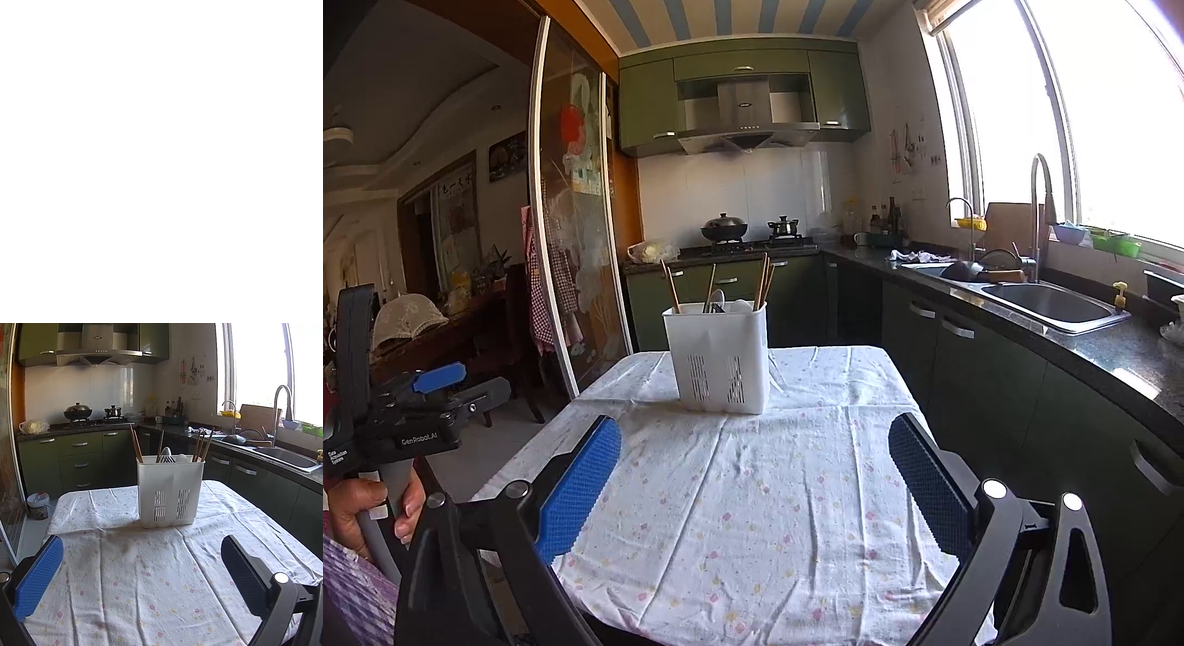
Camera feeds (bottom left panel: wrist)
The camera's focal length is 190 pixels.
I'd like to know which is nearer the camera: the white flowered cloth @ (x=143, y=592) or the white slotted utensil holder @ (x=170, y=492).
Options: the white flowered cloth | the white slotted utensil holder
the white flowered cloth
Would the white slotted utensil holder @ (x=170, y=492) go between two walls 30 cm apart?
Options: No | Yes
Yes
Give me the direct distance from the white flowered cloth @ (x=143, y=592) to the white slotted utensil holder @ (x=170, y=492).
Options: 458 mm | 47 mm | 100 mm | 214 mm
214 mm
